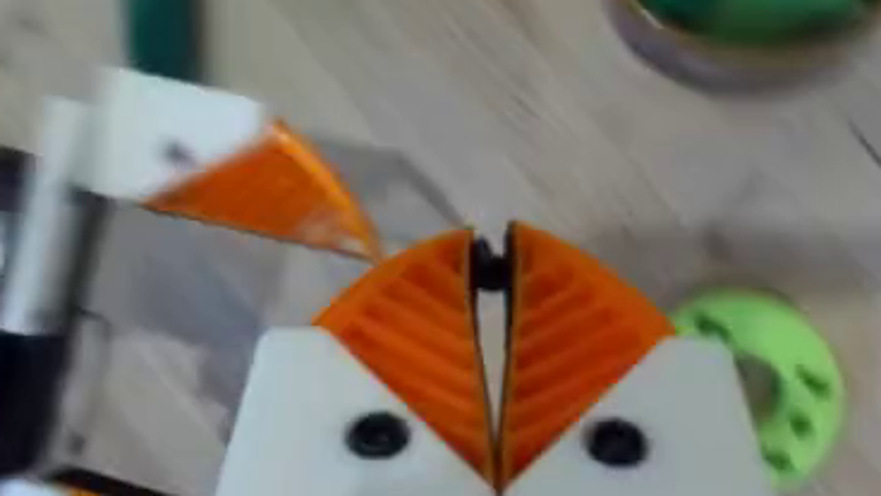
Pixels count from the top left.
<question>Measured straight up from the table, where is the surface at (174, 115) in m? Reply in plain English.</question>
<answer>Its height is 0.176 m.</answer>
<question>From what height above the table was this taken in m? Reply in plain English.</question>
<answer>It's 0.437 m up.</answer>
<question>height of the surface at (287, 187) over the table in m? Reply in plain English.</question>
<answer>It's 0.172 m up.</answer>
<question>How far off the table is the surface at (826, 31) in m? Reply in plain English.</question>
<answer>It's 0.082 m up.</answer>
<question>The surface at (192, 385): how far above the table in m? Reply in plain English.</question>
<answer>It's 0.000 m up.</answer>
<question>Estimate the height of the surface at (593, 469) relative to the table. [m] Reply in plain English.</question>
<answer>It's 0.325 m up.</answer>
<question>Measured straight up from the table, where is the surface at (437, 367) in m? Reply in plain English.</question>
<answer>Its height is 0.307 m.</answer>
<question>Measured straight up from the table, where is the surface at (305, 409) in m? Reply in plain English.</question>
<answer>It's 0.322 m up.</answer>
